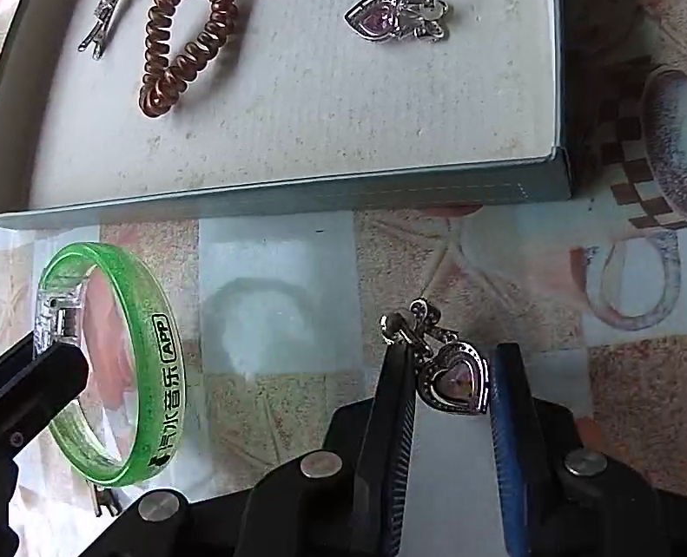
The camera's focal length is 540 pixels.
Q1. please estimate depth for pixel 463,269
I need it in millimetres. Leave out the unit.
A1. 146

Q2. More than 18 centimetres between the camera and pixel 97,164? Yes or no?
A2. Yes

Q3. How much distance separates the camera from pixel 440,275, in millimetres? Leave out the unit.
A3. 149

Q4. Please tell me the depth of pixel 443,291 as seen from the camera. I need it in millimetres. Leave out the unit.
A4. 148

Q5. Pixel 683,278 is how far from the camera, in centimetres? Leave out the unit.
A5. 11.7

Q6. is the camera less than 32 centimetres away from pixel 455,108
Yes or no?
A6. Yes

